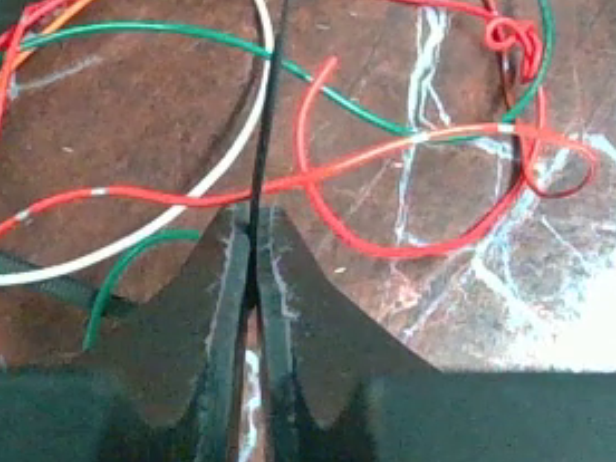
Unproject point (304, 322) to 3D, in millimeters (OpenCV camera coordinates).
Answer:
(0, 10, 96)

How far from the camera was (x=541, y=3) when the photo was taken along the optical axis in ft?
0.748

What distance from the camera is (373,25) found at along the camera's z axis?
22.0 centimetres

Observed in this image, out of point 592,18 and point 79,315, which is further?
point 592,18

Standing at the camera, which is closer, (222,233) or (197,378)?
(197,378)

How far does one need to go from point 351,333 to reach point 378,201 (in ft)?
0.374

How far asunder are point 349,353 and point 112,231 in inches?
4.63

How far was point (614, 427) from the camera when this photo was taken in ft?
0.115

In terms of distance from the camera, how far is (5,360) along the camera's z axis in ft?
0.601

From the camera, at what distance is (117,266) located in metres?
0.192

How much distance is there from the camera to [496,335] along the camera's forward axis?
19.8cm

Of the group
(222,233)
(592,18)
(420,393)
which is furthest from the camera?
(592,18)

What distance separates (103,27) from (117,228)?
5.2 cm

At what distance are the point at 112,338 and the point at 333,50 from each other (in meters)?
0.139

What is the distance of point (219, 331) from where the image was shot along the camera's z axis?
0.093 metres

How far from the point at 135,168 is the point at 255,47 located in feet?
0.140

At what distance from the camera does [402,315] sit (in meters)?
0.197

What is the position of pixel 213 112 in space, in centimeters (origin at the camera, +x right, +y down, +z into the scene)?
(-2.3, -2.8, 20.7)

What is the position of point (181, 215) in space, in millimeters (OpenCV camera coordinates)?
(-29, -4, 198)

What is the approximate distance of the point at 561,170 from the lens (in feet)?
0.701

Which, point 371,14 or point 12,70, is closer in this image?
point 12,70

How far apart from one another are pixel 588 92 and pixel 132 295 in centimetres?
12.3

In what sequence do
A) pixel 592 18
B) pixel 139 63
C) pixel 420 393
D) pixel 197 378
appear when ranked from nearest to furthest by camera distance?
pixel 420 393 → pixel 197 378 → pixel 139 63 → pixel 592 18
